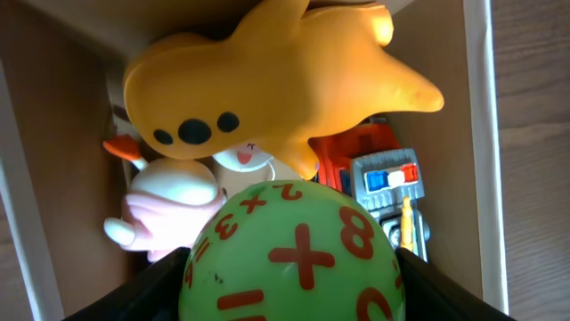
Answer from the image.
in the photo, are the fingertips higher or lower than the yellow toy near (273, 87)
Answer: Lower.
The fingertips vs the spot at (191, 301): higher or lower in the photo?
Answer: Higher.
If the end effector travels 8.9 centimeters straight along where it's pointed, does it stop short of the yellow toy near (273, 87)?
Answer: No.
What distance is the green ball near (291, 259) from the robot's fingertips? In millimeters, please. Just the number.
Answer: 31
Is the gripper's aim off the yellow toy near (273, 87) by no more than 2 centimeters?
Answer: No.
